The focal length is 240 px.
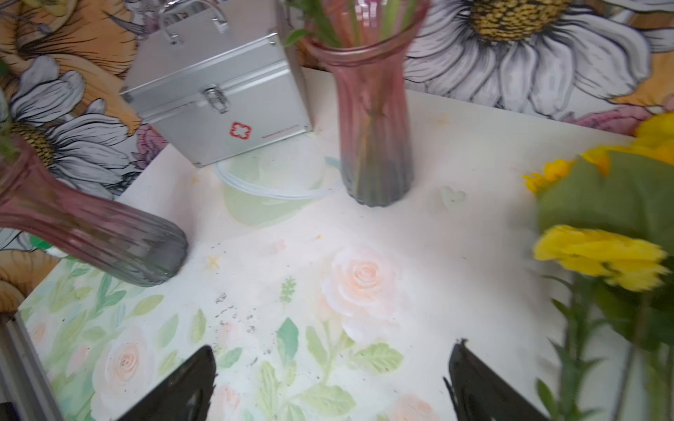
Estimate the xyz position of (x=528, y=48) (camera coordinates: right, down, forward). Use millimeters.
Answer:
(257, -207, 306)

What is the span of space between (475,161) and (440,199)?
7.9cm

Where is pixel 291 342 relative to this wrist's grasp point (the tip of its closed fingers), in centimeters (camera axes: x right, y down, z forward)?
(-5.1, 9.7, 21.0)

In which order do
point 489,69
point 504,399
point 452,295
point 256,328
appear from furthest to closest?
point 489,69 > point 256,328 > point 452,295 > point 504,399

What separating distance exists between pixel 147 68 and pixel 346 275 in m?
0.42

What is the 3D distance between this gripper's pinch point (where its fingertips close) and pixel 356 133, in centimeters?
20.5

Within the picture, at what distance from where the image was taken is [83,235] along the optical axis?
289 millimetres

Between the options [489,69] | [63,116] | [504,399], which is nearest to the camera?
[504,399]

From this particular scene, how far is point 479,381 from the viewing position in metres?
0.07

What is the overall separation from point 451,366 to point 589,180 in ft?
0.87

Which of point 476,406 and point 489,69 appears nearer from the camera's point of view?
point 476,406

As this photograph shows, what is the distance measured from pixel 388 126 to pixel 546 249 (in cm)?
18.4

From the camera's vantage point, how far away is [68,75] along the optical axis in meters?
0.44

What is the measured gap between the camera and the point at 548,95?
0.34 m

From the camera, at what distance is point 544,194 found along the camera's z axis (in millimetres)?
253

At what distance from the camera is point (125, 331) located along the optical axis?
0.37 meters

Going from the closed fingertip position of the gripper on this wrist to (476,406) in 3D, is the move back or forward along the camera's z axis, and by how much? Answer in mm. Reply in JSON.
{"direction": "back", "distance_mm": 17}

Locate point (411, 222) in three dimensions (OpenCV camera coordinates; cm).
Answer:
(11.3, 0.4, 33.2)

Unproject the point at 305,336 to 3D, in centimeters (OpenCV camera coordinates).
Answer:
(-3.3, 14.0, 30.4)

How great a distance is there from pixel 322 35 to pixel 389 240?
23.4 cm

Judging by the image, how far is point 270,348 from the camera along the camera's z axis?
0.31 meters

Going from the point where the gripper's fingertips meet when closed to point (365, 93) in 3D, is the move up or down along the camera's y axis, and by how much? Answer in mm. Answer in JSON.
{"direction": "up", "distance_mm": 155}

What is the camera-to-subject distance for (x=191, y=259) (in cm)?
39.6

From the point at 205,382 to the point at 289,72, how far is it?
14.92 inches

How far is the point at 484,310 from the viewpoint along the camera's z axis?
26.9cm

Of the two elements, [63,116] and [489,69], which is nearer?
[489,69]

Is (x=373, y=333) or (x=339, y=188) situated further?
(x=339, y=188)
